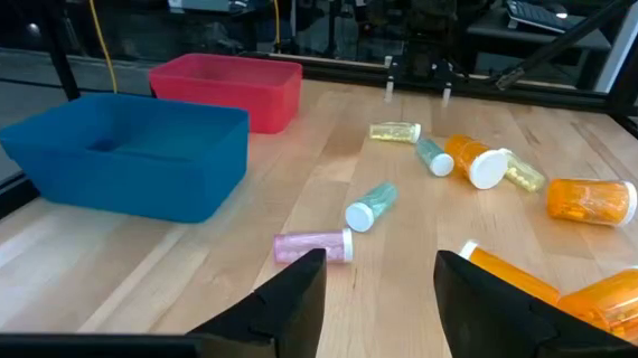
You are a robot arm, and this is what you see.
For the blue bin at (183, 152), what's the left/right correction for the gripper? Answer in a sentence. My estimate is 20.5 cm left.
What lateral and vertical jog brings the TCP onto the line toward the red bin at (252, 88)? Answer in a sentence. Slide 13.6 cm left and 3.8 cm up.
From the tips of the fingers, how far is it to the orange bottle at (536, 284)? Tell me briefly. Approximately 18.3 cm.
How far forward along the gripper's axis does the blue bin at (183, 152) sit relative to the gripper's fingertips? Answer in a sentence. That'd be 31.9 cm.
How far should the end effector advance along its axis to be level with the red bin at (252, 88)? Answer in a sentence. It's 38.9 cm.
